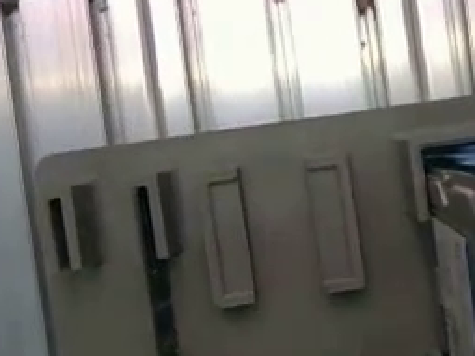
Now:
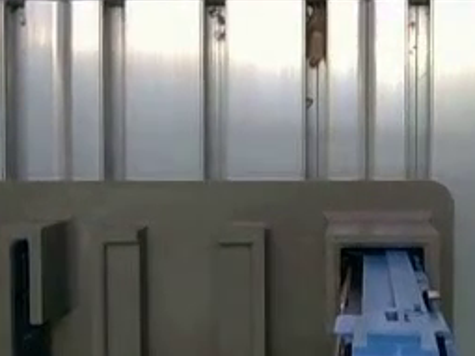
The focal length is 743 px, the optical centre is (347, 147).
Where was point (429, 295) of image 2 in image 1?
out of view
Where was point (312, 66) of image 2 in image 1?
[361, 12]
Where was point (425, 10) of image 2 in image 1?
out of view
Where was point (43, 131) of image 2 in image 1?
[135, 99]
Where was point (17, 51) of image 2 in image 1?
[101, 34]
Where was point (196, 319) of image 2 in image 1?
[295, 242]
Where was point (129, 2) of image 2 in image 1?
out of view
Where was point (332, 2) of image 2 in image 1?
out of view
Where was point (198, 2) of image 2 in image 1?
out of view
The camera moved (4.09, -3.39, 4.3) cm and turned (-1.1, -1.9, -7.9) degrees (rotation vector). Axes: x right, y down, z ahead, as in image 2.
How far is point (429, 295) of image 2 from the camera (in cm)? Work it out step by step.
In image 1: out of view, so can't triangulate
Depth by eye: about 19.1 cm
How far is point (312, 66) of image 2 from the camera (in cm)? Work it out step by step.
In image 1: (361, 12)
Lens distortion: small
With the camera's turn undone = (361, 12) rotated by (1.1, 1.9, 7.9) degrees = (405, 2)
Shift in x = 405 - 312 = 93 px
Pixels from centre = 405 - 347 = 58 px
Depth = (focal length * move right - pixels from centre * move ahead) / shift = (743 * 4.09 - 58 * 4.3) / 93 = (3038.87 - 249.4) / 93 = 2789.47 / 93 = 30.0 cm
